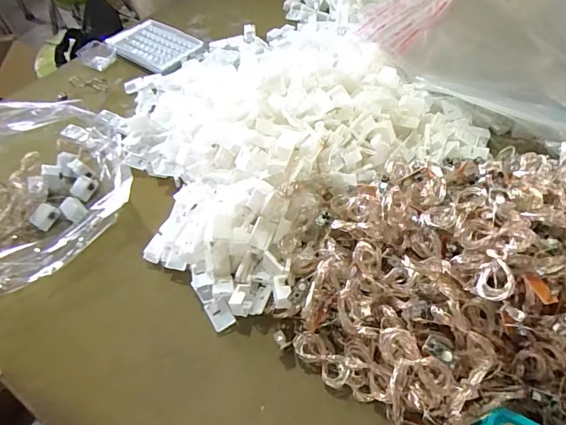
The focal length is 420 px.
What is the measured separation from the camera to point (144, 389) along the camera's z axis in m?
0.35

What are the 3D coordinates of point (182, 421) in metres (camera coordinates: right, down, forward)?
(-0.080, 0.166, 0.332)

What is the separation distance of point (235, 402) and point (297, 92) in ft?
1.08

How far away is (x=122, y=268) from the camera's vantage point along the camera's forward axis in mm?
418

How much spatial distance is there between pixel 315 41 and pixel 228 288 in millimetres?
399

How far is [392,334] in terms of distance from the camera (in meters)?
0.28

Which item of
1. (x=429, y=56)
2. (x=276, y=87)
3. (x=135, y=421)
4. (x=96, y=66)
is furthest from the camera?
(x=96, y=66)

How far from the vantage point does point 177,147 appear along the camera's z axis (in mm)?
462

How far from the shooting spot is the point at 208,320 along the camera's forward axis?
1.238ft

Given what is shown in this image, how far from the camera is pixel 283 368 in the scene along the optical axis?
1.153ft

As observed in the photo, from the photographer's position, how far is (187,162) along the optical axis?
0.44 m

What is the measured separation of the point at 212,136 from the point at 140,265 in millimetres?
153

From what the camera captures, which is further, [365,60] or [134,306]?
[365,60]

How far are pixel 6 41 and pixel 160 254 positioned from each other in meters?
1.71

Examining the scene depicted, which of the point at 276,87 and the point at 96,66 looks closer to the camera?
the point at 276,87

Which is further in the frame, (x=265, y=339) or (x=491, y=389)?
(x=265, y=339)

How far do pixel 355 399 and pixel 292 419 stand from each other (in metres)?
0.05

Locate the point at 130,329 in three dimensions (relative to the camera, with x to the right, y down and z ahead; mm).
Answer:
(-142, 108, 387)

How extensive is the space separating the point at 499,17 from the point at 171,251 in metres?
0.58

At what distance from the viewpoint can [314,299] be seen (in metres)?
0.34

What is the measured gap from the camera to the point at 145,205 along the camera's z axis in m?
0.47

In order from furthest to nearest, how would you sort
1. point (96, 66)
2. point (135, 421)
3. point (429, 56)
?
1. point (96, 66)
2. point (429, 56)
3. point (135, 421)

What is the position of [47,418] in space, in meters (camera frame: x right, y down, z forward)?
(-0.193, 0.168, 0.340)
